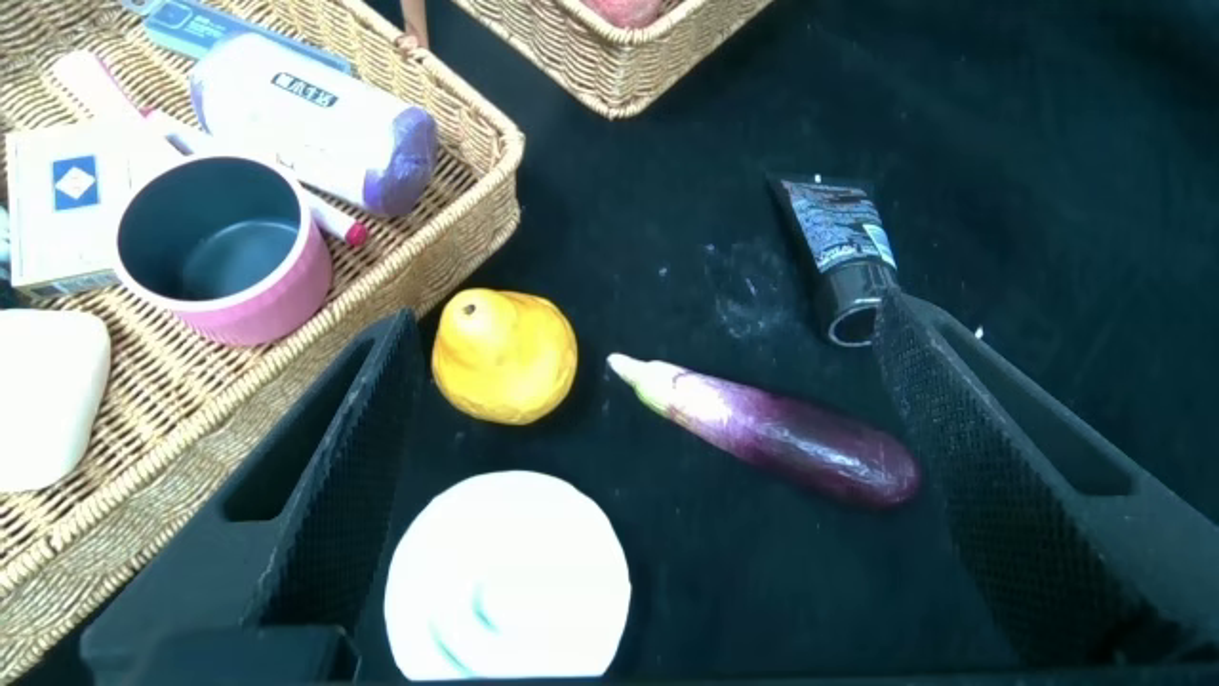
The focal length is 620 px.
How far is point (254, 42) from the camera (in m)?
0.33
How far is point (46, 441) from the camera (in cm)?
27.4
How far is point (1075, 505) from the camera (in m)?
0.07
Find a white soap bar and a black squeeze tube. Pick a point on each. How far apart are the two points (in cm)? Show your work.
White soap bar: at (52, 342), depth ≈ 28.9 cm
Black squeeze tube: at (835, 229), depth ≈ 37.1 cm
Offset in the image plane ≈ 40.8 cm
Depth offset = 37.1 − 28.9 = 8.2 cm
Straight-line distance = √(offset in the image plane² + depth offset²) = √(40.8² + 8.2²) = 41.6 cm
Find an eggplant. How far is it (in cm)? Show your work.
Pixel: (789, 437)
Opposite edges: (612, 368), (918, 487)
Size in pixels = √((918 − 612)² + (487 − 368)²) = 328 px
Actual size ≈ 16.8 cm
Depth = focal length × actual size ÷ size in pixels = 620 × 16.8 ÷ 328 = 31.8 cm
